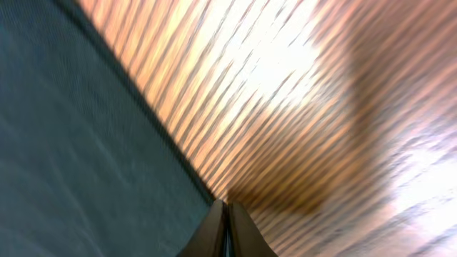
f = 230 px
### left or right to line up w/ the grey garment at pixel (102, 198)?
left

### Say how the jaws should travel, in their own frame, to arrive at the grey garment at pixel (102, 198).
left by 7.6 cm / down by 2.7 cm / forward by 3.7 cm

